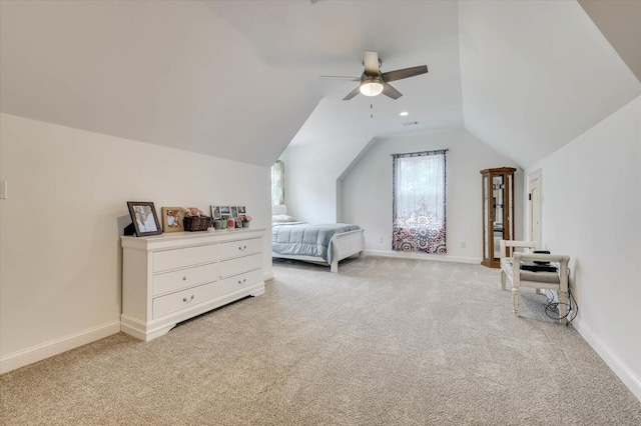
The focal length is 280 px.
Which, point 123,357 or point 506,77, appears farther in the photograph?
point 506,77

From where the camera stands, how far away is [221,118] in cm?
306

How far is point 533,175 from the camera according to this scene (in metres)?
4.11

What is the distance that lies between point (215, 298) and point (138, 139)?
1.72 meters

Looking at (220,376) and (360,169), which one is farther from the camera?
(360,169)

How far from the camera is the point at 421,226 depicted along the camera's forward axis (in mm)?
5891

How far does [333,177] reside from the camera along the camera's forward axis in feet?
21.4

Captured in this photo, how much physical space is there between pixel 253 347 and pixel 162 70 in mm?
2340

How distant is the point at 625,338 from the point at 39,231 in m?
4.00

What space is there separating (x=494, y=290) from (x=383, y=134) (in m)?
3.70

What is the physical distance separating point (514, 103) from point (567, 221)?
4.20 ft

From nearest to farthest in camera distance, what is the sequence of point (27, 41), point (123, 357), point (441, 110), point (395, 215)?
point (27, 41) < point (123, 357) < point (441, 110) < point (395, 215)

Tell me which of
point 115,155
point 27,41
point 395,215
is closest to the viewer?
point 27,41

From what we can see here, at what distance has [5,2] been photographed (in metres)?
1.49

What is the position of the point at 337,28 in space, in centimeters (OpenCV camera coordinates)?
(14, -156, 235)

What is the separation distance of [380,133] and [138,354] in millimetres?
5371

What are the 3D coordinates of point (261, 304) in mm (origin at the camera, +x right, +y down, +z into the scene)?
(-662, 1036, 3158)

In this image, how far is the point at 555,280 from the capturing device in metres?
2.63

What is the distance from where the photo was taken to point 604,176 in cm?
201

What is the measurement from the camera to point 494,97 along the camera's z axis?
10.0 ft

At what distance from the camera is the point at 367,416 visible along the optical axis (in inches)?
57.1

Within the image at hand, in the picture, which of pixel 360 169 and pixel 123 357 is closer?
pixel 123 357

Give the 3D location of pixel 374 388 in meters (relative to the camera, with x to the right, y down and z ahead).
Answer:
(0.32, 1.05, 1.67)
